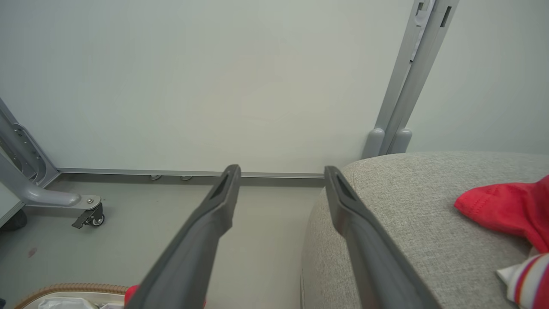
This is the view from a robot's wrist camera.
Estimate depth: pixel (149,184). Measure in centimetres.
67.9 centimetres

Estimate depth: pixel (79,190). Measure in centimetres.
65.0 centimetres

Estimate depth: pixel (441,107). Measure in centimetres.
47.7 centimetres

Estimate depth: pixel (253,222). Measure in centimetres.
56.6 centimetres

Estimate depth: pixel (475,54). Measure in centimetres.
40.2 centimetres

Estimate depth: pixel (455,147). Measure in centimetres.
54.4 centimetres

